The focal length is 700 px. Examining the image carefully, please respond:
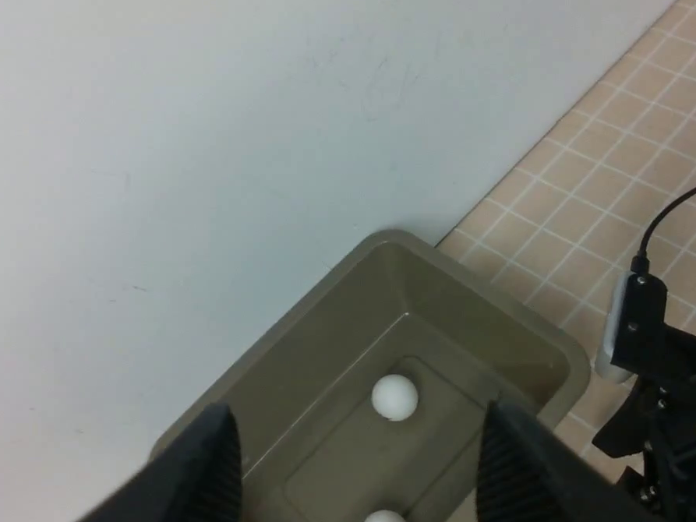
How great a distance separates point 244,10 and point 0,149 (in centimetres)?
15.9

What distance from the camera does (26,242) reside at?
1.310 feet

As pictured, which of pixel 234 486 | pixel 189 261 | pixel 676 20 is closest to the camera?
pixel 234 486

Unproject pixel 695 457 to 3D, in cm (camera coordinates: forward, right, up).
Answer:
(40.5, 19.9, -11.3)

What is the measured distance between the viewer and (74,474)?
52.1 cm

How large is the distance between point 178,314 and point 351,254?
0.168 meters

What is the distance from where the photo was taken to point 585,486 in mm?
88

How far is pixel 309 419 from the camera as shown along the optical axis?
2.050 ft

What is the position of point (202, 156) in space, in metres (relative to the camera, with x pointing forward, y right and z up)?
(0.456, -0.094, 0.067)

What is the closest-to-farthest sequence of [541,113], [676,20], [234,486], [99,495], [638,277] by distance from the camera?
[234,486] → [638,277] → [99,495] → [541,113] → [676,20]

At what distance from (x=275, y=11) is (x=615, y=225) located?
1.370 feet

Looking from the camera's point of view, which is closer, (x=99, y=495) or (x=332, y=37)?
(x=332, y=37)

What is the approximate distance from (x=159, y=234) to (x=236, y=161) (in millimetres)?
71

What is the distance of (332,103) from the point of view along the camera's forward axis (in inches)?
20.32

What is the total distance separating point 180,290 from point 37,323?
0.101 metres

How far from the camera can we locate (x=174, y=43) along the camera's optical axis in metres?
0.400

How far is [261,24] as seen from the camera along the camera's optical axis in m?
0.436

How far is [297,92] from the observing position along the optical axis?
0.486 metres

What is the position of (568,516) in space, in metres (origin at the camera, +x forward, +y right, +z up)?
(0.081, 0.025, -0.029)

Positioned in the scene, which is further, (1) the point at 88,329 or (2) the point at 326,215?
(2) the point at 326,215

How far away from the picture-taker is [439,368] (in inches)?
24.71

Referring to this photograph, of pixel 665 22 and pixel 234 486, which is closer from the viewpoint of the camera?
pixel 234 486

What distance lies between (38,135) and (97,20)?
67 mm
